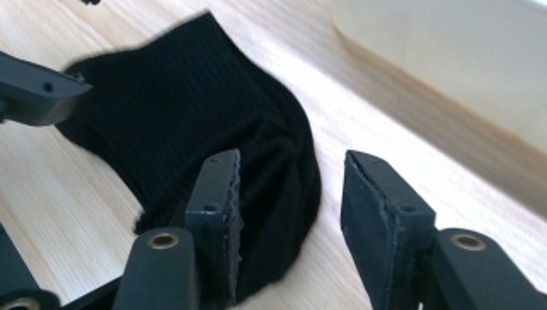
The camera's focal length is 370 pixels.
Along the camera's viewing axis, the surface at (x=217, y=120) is 0.184 metres out.
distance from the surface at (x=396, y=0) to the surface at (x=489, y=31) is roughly 0.036 metres
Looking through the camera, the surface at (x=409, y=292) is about 0.073 metres away.
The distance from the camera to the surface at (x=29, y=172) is 0.210 metres.
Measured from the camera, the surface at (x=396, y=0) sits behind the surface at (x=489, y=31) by 0.021 metres.
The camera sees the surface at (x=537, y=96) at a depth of 0.127 metres.
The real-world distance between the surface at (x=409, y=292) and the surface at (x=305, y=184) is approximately 0.096 metres.
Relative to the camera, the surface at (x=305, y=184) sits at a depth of 0.167 metres.
